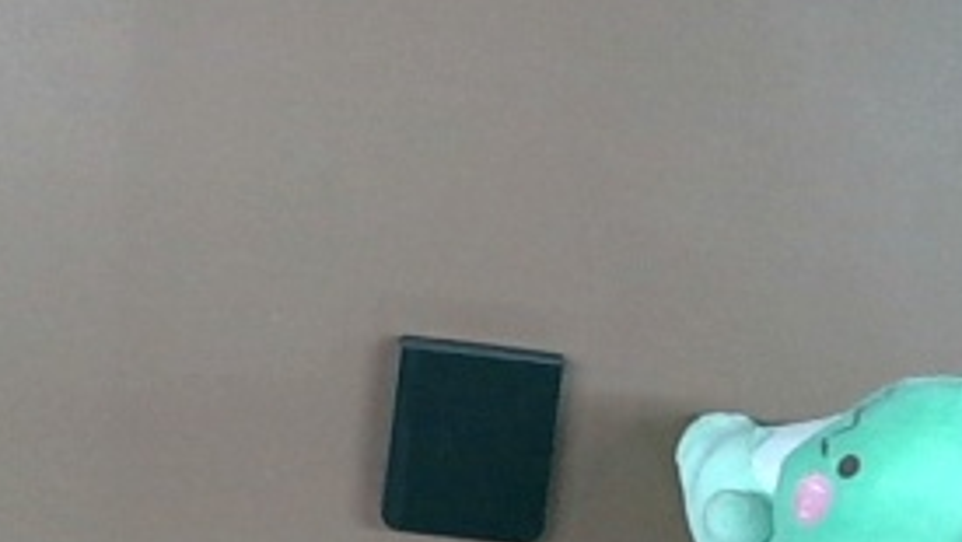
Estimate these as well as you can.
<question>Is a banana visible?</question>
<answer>nope</answer>
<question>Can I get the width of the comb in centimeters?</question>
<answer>I'd need a view that shows the comb, and this one doesn't.</answer>
<question>How broad is the small black phone in centimeters?</question>
<answer>Something like 7.5 cm.</answer>
